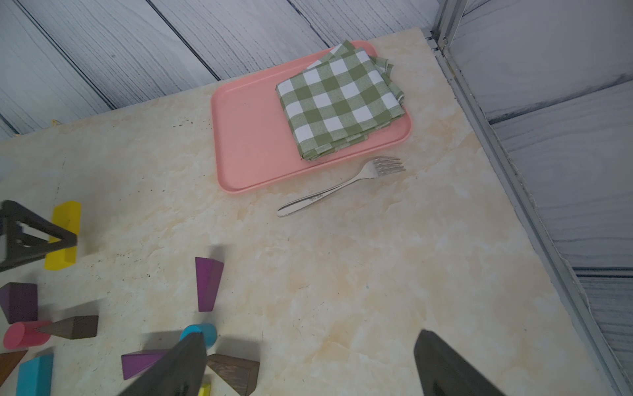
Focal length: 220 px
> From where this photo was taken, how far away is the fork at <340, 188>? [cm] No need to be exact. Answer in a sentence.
The distance from the camera to the fork at <340, 188> is 32 centimetres.
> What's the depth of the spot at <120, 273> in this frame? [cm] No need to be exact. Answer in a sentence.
The spot at <120, 273> lies at roughly 32 centimetres from the camera.
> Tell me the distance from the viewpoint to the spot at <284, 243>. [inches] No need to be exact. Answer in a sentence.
Measured from the camera, the spot at <284, 243> is 12 inches away.
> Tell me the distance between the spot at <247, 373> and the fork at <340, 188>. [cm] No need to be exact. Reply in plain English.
Straight-line distance, the spot at <247, 373> to the fork at <340, 188>: 24 centimetres.
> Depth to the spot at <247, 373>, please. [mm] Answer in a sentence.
The spot at <247, 373> lies at roughly 239 millimetres from the camera.
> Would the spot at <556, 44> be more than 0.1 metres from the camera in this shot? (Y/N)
Y
